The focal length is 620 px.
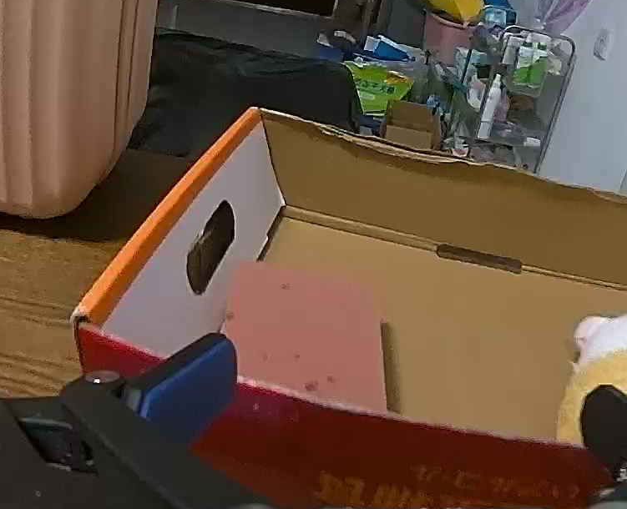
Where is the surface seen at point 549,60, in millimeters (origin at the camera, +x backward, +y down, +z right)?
(-1698, -576, 693)

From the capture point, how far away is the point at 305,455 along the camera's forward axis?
19.8 centimetres

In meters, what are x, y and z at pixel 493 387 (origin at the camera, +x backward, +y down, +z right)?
(-0.296, 0.067, 0.087)

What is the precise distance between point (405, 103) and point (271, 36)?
70.47 inches

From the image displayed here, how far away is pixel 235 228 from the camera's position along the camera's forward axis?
329mm

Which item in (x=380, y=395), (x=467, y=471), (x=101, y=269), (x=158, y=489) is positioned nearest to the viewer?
(x=158, y=489)

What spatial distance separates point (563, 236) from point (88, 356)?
299mm

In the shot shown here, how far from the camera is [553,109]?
5.908ft

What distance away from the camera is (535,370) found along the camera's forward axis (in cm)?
31.2

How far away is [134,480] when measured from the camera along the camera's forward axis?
7.6cm

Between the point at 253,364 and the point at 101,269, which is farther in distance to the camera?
the point at 101,269

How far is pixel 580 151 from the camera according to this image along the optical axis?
163.0 centimetres

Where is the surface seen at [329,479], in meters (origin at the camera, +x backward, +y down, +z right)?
(-0.204, 0.077, 0.003)

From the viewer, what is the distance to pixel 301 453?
198 millimetres

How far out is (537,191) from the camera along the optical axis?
366mm

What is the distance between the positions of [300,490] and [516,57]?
170.0cm

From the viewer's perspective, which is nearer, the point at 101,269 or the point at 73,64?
the point at 73,64

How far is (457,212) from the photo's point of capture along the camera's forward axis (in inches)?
15.11

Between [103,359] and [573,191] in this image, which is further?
[573,191]

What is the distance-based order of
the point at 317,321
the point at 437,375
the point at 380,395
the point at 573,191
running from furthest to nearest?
the point at 573,191
the point at 437,375
the point at 317,321
the point at 380,395

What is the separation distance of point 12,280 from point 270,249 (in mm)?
152

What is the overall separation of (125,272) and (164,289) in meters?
0.031
